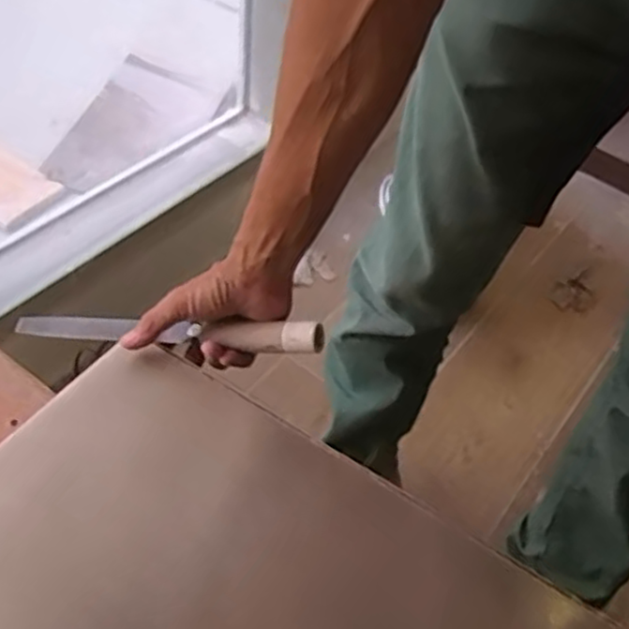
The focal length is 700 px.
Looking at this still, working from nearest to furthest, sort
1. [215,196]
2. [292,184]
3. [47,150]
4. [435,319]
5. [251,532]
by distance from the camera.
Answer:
[292,184] → [251,532] → [435,319] → [215,196] → [47,150]

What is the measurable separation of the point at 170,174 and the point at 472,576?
0.848m

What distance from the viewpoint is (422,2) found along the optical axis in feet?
1.259

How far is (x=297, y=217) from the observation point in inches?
19.34

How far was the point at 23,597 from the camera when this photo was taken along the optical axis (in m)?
0.460

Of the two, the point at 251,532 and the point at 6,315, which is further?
the point at 6,315

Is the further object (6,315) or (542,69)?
(6,315)

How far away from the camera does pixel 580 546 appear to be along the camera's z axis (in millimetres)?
735

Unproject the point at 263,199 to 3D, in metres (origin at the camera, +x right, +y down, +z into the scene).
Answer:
(-0.035, -0.081, 0.491)

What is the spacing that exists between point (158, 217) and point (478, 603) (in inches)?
30.09

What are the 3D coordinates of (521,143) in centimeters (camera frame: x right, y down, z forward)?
(14.9, -12.3, 50.7)

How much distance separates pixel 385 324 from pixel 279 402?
0.419 m

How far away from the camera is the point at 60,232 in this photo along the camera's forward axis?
1030 mm

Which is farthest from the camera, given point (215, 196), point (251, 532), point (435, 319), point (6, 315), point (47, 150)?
point (47, 150)

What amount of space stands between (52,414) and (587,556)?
1.809ft

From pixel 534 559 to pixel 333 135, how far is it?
0.562 m

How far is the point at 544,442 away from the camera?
106.0 centimetres

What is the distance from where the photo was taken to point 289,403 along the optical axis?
3.472 feet

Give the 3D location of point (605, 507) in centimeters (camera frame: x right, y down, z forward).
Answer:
(28.0, 18.6, 68.3)

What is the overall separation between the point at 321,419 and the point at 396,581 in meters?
0.535

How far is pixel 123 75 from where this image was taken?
113.6 centimetres

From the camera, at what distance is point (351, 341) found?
0.705 metres
